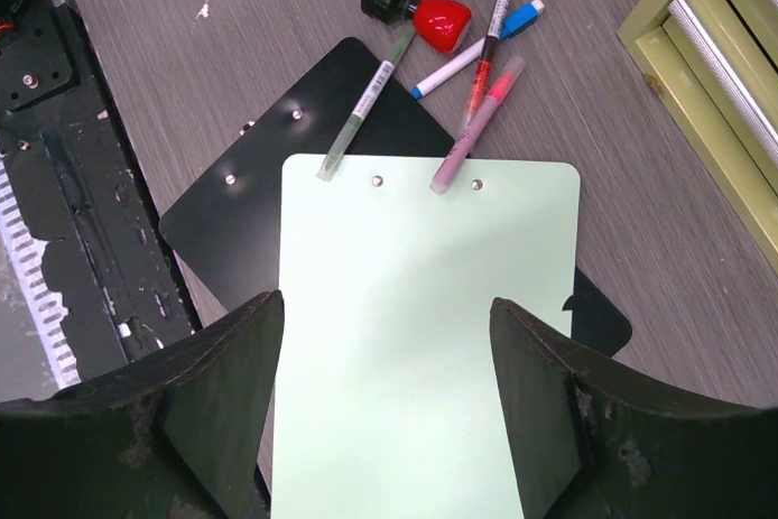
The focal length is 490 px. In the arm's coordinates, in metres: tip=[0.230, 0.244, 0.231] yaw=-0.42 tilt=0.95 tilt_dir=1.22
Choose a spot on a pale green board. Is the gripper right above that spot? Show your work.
Pale green board: at (401, 256)
Where the gripper would land: (416, 292)
Error right in the image ≈ -0.011 m
Error up in the image ≈ 0.027 m
Image right, in the arm's axes = (cos(yaw), sin(yaw)) = (cos(-0.42), sin(-0.42)) = (0.913, -0.408)
Image up, in the arm's axes = (-sin(yaw), cos(yaw)) = (0.408, 0.913)
Move = error right · image right + error up · image up = -0.011 · (0.913, -0.408) + 0.027 · (0.408, 0.913) = (0.001, 0.029) m
New position = tip + move = (0.230, 0.244) + (0.001, 0.029) = (0.231, 0.273) m
Length of the move = √(0.001² + 0.029²) = 0.029 m
Lined up (within 0.02 m)? 0.029 ≥ 0.02, so no
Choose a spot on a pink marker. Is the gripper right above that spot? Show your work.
Pink marker: at (513, 67)
Where the gripper would land: (416, 292)
Error right in the image ≈ 0.071 m
Error up in the image ≈ 0.164 m
Image right, in the arm's axes = (cos(yaw), sin(yaw)) = (cos(-0.42), sin(-0.42)) = (0.913, -0.408)
Image up, in the arm's axes = (-sin(yaw), cos(yaw)) = (0.408, 0.913)
Move = error right · image right + error up · image up = 0.071 · (0.913, -0.408) + 0.164 · (0.408, 0.913) = (0.132, 0.121) m
New position = tip + move = (0.230, 0.244) + (0.132, 0.121) = (0.362, 0.365) m
Length of the move = √(0.132² + 0.121²) = 0.179 m
Lined up (within 0.02 m)? 0.179 ≥ 0.02, so no
